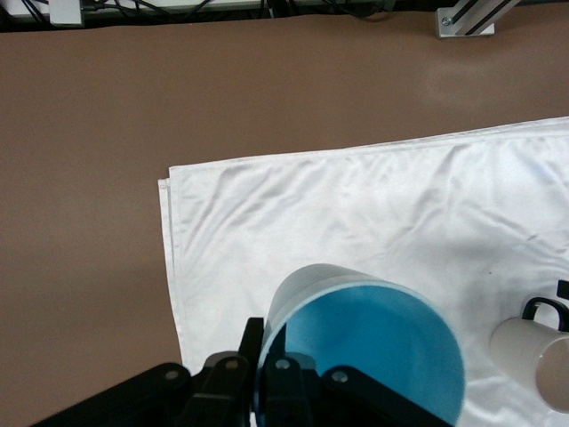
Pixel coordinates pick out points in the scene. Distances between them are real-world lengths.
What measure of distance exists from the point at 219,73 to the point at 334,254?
291 millimetres

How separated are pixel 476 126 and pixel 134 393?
0.529 metres

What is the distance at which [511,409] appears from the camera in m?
0.492

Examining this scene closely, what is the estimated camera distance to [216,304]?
1.516 feet

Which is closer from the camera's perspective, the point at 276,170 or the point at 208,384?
the point at 208,384

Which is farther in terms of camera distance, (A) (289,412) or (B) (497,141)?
(B) (497,141)

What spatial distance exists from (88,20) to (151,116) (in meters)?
0.155

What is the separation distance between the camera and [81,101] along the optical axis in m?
0.450

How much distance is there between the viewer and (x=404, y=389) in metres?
0.156

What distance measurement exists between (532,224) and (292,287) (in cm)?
48.1

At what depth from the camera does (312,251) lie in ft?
1.543

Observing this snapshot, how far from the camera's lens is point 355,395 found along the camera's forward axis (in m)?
0.100

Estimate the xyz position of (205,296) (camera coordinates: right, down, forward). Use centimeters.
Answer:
(-10.9, 10.6, 46.1)

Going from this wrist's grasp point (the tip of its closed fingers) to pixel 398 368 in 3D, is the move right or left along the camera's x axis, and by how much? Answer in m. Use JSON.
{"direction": "right", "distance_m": 0.064}

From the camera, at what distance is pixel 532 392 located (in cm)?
41.2

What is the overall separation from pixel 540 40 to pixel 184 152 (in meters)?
0.532

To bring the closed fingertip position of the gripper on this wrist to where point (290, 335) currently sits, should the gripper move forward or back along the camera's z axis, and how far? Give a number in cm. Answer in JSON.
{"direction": "forward", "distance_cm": 3.1}

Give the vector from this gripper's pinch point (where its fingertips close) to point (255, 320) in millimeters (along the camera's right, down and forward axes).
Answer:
(-4, -15, -7)

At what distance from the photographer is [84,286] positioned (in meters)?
0.451

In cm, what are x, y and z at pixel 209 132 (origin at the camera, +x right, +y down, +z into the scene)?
(-10.4, -11.4, 46.1)

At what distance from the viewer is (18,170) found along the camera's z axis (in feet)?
1.460

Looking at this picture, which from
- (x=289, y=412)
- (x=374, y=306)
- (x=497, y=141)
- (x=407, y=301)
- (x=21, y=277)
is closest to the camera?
(x=289, y=412)

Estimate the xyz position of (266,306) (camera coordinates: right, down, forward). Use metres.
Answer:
(-0.028, 0.120, 0.465)

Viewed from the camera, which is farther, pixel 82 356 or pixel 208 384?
pixel 82 356

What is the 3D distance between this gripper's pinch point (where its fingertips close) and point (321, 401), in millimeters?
60

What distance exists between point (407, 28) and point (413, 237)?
29.4cm

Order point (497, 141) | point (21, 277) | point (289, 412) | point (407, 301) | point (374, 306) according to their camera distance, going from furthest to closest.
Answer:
point (497, 141), point (21, 277), point (374, 306), point (407, 301), point (289, 412)
